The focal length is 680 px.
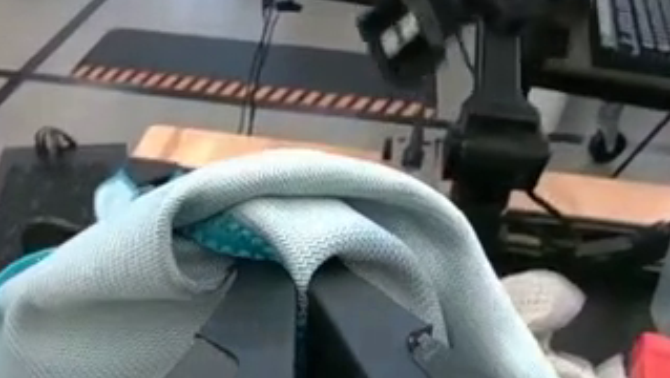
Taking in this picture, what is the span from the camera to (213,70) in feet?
9.040

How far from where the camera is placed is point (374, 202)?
0.111 meters

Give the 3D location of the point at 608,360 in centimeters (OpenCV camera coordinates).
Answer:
(22.6, 14.4, 61.6)

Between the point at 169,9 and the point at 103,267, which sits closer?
the point at 103,267

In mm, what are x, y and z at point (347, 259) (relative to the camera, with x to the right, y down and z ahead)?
(1, 10, 100)

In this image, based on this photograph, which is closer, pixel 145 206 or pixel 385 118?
pixel 145 206

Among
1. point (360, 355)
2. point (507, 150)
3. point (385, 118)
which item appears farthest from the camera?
point (385, 118)

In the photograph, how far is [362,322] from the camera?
3.13 inches

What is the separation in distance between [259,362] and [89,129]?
8.045 ft

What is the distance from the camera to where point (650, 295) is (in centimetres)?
68.5

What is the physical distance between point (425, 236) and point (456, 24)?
1.128 feet

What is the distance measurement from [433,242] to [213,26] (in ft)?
10.290

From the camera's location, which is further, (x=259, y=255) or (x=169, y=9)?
(x=169, y=9)

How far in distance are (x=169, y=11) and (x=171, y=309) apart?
332.1cm

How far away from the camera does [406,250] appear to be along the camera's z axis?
0.342 ft

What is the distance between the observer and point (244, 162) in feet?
0.341

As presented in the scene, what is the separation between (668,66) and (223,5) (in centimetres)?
269.7

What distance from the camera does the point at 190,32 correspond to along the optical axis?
119.85 inches

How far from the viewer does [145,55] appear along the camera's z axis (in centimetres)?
282.5

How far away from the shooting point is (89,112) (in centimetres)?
243.9

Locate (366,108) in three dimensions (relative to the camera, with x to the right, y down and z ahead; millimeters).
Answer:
(107, -300, 2566)

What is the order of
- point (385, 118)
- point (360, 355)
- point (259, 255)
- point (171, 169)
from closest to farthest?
point (360, 355) → point (259, 255) → point (171, 169) → point (385, 118)

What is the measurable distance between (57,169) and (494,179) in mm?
853
